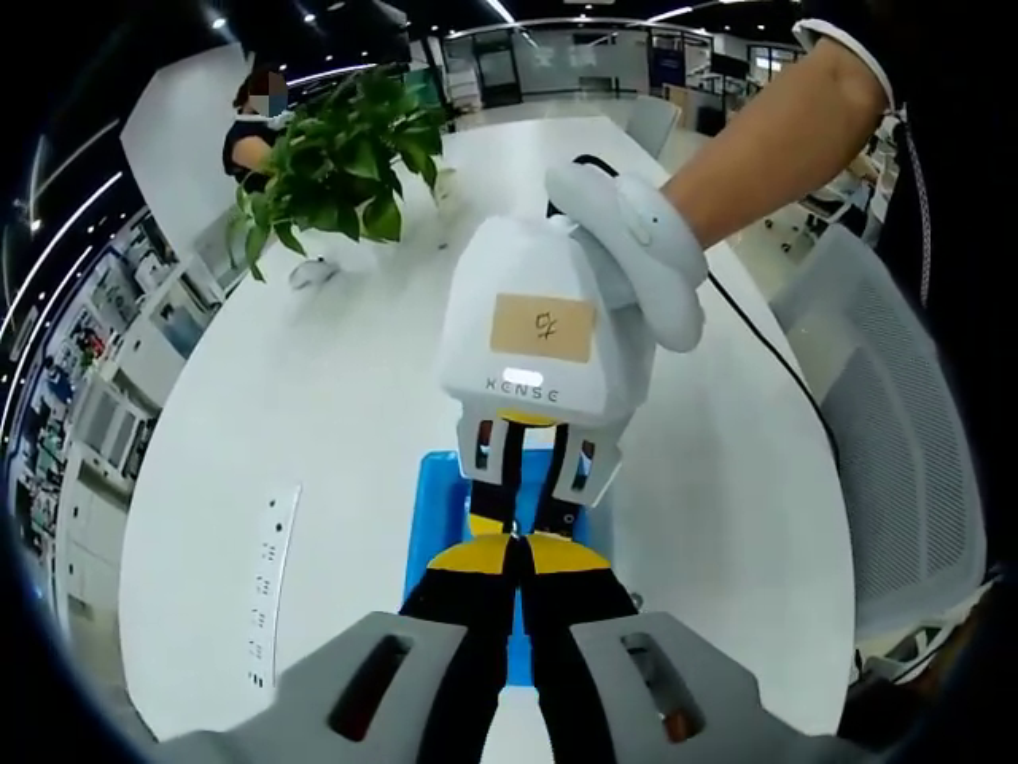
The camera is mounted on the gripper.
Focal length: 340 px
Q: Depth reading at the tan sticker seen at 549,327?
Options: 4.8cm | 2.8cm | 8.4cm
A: 8.4cm
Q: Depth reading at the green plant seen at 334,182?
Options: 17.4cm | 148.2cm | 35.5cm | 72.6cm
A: 35.5cm
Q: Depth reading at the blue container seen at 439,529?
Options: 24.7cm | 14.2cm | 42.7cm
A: 24.7cm
